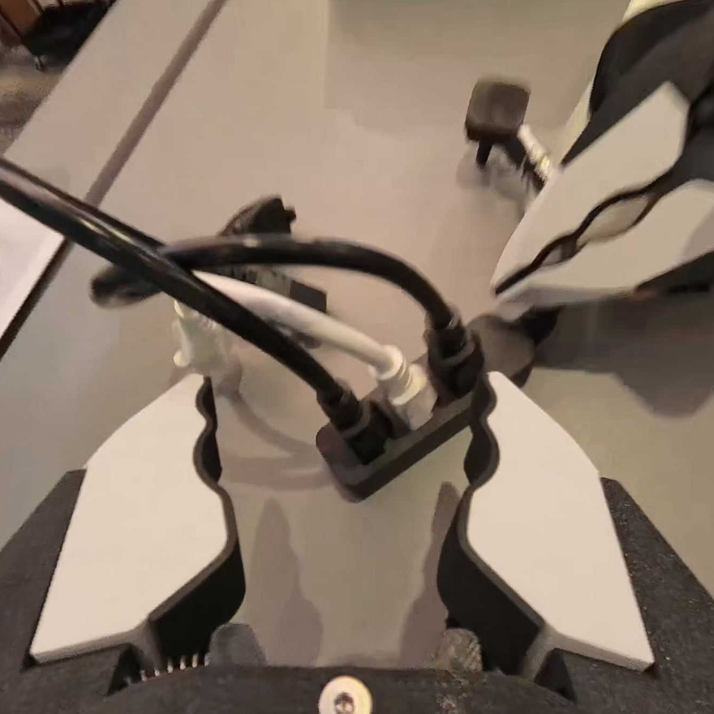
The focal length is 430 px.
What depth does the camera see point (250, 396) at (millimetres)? I'd estimate 270 millimetres.
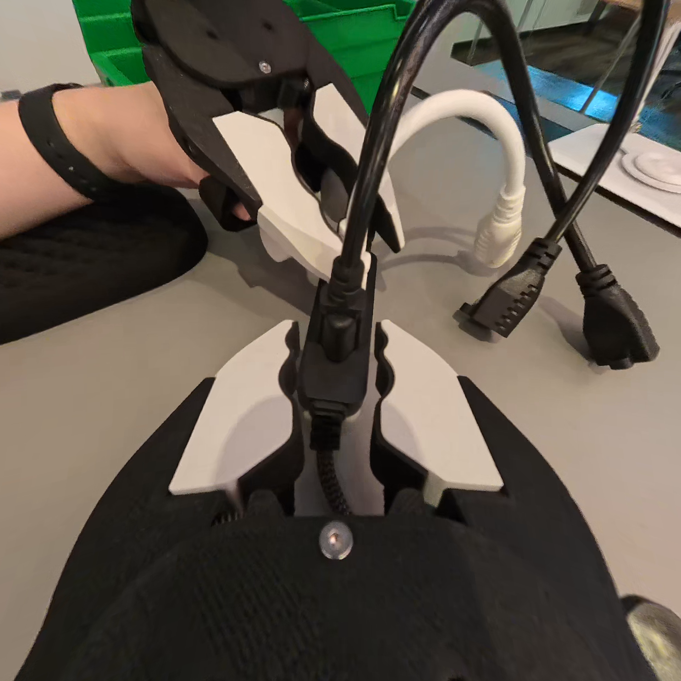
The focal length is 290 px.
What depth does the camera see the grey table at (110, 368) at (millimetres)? I'd estimate 177 millimetres.
